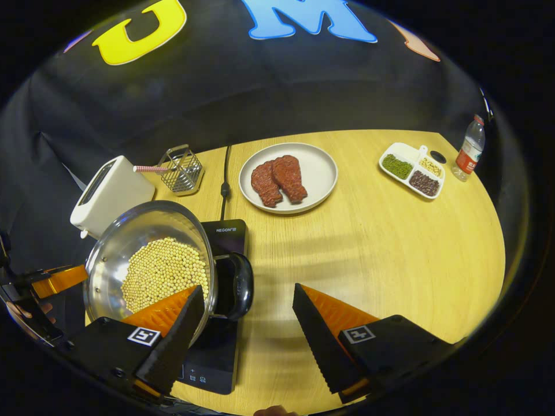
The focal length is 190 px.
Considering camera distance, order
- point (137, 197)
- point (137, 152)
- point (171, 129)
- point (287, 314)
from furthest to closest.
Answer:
point (137, 152)
point (171, 129)
point (137, 197)
point (287, 314)

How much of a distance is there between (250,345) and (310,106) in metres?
0.598

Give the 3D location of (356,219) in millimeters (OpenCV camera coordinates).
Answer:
(140, 21, 307)

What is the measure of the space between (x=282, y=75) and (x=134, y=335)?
1.779 feet

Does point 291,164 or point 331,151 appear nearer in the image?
point 291,164

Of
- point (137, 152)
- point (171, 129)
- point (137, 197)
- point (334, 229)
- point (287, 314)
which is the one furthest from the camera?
point (137, 152)

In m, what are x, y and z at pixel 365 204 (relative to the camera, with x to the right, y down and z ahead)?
(0.167, -0.008, 0.322)

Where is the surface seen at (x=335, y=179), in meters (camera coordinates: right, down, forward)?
(0.109, -0.059, 0.333)

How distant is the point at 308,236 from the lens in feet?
0.992

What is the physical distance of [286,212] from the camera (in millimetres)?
315

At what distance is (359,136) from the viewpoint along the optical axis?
0.463 metres

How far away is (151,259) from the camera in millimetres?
243

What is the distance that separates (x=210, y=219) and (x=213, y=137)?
0.308 metres

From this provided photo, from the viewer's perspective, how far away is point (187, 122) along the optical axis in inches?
17.18

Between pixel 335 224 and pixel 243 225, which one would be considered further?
pixel 335 224

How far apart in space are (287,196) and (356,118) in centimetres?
36.8

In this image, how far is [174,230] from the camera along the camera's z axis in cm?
25.8

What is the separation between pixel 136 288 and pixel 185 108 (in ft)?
1.649

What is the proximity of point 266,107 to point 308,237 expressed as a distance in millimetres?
387

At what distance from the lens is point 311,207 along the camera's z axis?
315mm

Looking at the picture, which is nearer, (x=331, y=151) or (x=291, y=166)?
(x=291, y=166)

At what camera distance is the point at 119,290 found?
7.96 inches

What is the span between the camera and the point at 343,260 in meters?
0.266
